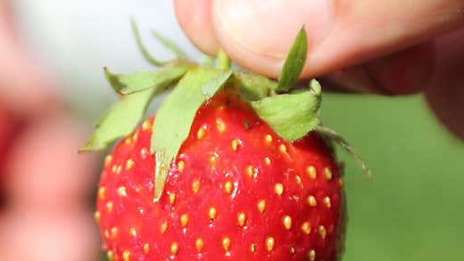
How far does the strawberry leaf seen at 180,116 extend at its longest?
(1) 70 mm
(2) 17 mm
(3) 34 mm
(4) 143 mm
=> 2
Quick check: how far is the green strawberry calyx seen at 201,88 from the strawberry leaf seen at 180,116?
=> 4 mm.
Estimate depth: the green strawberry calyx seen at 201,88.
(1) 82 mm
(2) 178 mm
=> 2
